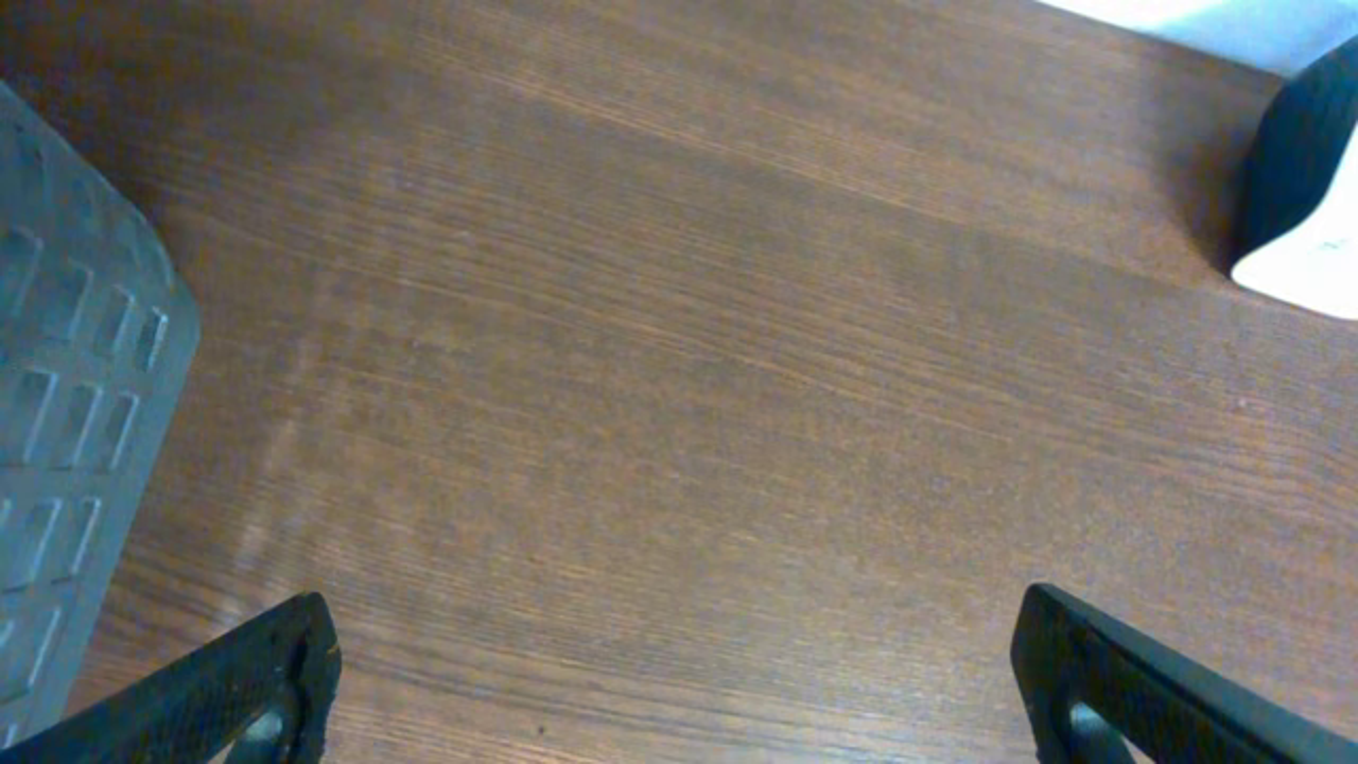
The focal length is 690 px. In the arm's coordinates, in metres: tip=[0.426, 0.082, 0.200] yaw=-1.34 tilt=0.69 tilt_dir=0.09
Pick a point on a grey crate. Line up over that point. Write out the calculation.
Grey crate: at (96, 304)
Spot straight below the gripper: (623, 567)
Error right in the picture: about -0.170 m
Error up in the picture: about 0.082 m
Picture right, in the arm's axes = (cos(yaw), sin(yaw)) = (cos(-1.34), sin(-1.34)) = (0.229, -0.973)
Picture up, in the arm's axes = (-sin(yaw), cos(yaw)) = (0.973, 0.229)
Move = error right * picture right + error up * picture up = -0.170 * (0.229, -0.973) + 0.082 * (0.973, 0.229) = (0.041, 0.184) m
Goal = tip + move = (0.426, 0.082) + (0.041, 0.184) = (0.467, 0.266) m
Length of the move = sqrt(0.041^2 + 0.184^2) = 0.189 m
Lined up before moving (within 0.02 m)? 0.189 >= 0.02, so no
